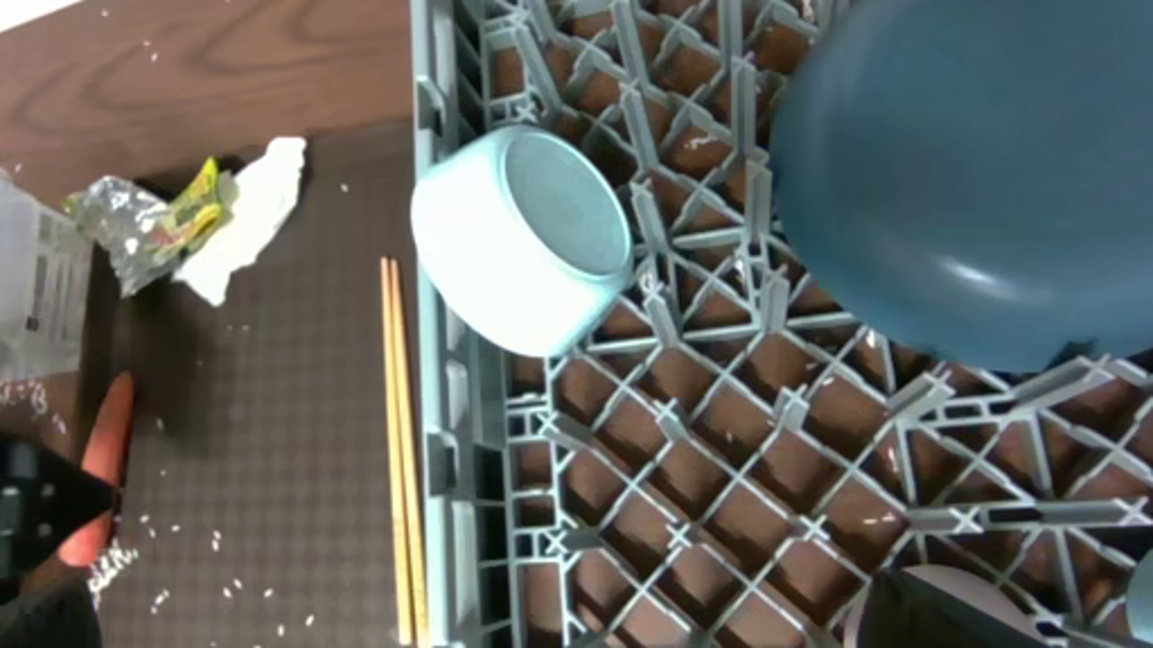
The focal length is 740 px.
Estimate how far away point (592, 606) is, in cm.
39.3
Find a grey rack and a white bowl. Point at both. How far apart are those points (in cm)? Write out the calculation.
Grey rack: at (632, 55), depth: about 40.4 cm
White bowl: at (517, 215), depth: about 32.4 cm
Gap across the image: about 12.5 cm
Depth gap = 40.4 - 32.4 = 8.0 cm
Distance = sqrt(gap across the image^2 + depth gap^2) = sqrt(12.5^2 + 8.0^2) = 14.8 cm
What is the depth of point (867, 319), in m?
0.320
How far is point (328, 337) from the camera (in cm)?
48.6
